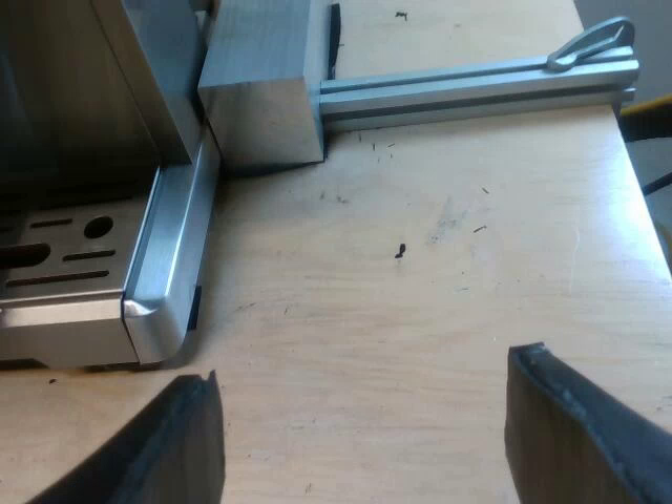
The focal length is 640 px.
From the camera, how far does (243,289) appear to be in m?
0.433

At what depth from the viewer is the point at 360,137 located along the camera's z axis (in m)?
0.515

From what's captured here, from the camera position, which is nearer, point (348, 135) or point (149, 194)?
point (149, 194)

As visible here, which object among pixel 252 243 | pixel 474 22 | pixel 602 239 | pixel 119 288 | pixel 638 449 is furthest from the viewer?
pixel 474 22

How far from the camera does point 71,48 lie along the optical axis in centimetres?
37.7

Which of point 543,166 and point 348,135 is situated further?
point 348,135

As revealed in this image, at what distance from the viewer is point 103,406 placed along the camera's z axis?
39.1 centimetres

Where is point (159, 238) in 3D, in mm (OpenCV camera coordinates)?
(-116, -15, 399)

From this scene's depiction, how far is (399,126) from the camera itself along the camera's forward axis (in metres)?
0.515

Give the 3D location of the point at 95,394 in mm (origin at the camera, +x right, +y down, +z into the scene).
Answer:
(-154, 81, 398)

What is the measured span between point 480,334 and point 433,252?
0.232ft

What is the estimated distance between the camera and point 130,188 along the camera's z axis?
42.8 centimetres

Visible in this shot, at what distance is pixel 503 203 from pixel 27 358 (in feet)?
1.099

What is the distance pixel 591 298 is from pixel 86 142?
1.108 ft

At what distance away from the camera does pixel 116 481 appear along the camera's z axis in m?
0.076

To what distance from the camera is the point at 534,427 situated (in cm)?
10.5

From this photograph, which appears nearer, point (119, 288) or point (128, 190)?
point (119, 288)

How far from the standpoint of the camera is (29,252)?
409 mm

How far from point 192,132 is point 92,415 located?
19.8 centimetres

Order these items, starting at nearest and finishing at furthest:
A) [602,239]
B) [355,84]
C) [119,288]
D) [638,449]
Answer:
[638,449] < [119,288] < [602,239] < [355,84]

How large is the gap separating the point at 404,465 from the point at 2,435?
24.2cm

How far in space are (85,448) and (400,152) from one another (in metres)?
0.299

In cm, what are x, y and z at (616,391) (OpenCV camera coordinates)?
(14.6, 6.9, 34.9)
